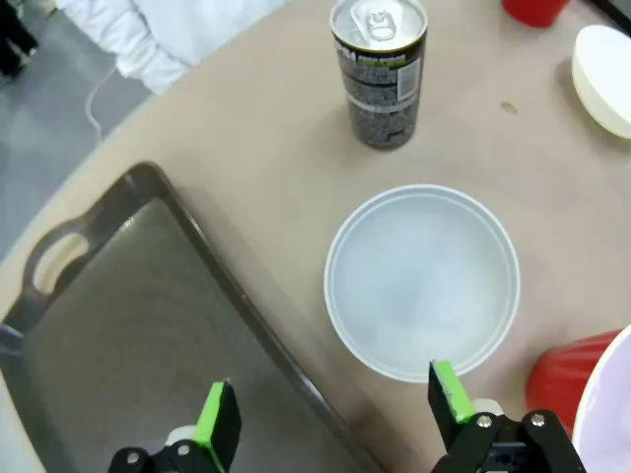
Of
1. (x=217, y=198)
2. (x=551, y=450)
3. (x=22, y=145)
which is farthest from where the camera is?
(x=22, y=145)

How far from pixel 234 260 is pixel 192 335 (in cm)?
6.2

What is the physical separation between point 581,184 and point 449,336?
0.630 feet

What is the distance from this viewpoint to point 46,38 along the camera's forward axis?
138.3 centimetres

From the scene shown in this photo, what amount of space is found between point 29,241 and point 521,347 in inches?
17.38

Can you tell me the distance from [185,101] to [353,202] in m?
0.176

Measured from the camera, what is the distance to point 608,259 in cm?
23.8

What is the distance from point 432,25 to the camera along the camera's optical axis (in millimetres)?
300

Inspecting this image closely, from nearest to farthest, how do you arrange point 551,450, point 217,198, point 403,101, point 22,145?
1. point 551,450
2. point 403,101
3. point 217,198
4. point 22,145

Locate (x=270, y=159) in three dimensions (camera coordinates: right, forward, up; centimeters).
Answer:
(-2.9, 27.3, 6.7)

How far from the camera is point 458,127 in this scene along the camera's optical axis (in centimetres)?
27.1

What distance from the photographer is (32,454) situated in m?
0.232

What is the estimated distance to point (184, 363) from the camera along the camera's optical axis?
0.236m

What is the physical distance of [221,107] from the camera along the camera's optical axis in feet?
0.944

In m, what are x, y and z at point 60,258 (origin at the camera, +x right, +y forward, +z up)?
(-0.218, 0.263, -0.013)

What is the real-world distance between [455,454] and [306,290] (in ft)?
0.563

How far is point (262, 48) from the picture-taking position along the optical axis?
0.300 meters

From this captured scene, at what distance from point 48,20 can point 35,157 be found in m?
1.087

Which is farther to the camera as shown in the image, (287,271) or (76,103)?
(76,103)

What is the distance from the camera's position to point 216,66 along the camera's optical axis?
0.299m

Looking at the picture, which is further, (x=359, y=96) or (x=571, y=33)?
(x=571, y=33)

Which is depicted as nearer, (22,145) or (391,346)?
(391,346)

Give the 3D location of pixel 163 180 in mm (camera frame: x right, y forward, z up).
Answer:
(-108, 249, 47)
